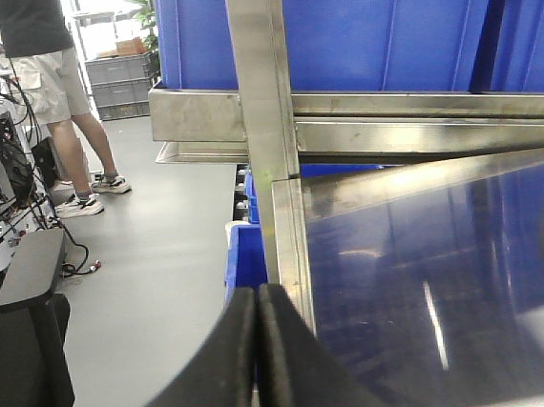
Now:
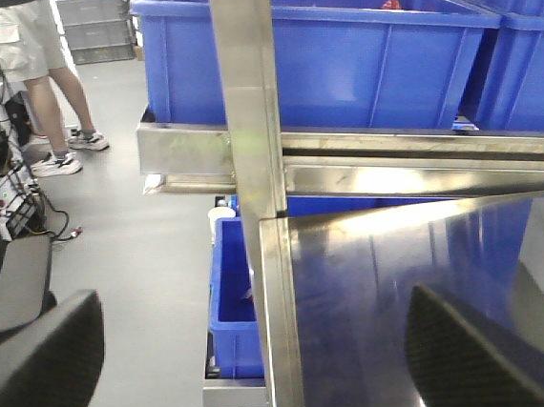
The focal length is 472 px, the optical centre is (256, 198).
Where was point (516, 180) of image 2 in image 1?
[537, 137]
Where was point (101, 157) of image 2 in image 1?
[123, 199]
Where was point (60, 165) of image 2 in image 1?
[83, 206]
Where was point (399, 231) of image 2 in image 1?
[416, 180]
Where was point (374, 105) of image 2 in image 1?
[385, 72]
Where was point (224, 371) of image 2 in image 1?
hidden
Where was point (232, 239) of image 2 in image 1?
[249, 247]
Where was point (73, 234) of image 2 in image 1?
[92, 268]
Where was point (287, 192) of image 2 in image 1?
[299, 152]
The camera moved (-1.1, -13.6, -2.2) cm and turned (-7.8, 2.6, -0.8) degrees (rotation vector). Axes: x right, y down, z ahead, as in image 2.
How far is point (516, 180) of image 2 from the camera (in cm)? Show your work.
Match in image 1: (537, 137)
Lens distortion: small
Without the rotation = (537, 137) rotated by (7.8, -2.6, 0.8) degrees = (517, 76)
Parallax in y = 76 - 180 = -104 px
Pixels from centre = 76 - 198 = -122 px
Depth = (focal length · move down - pixels from centre · move ahead) / parallax = (472 · (-13.6) - (-122) · (-2.2)) / (-104) = (-6419.2 - 268.4) / (-104) = -6687.6 / (-104) = 64.3 cm
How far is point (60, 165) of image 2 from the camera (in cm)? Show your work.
Match in image 1: (83, 206)
Lens distortion: small
Without the rotation = (83, 206) rotated by (7.8, -2.6, 0.8) degrees = (57, 138)
Parallax in y = 138 - 165 = -27 px
Pixels from centre = 138 - 198 = -60 px
Depth = (focal length · move down - pixels from centre · move ahead) / parallax = (472 · (-13.6) - (-60) · (-2.2)) / (-27) = (-6419.2 - 132) / (-27) = -6551.2 / (-27) = 242.6 cm
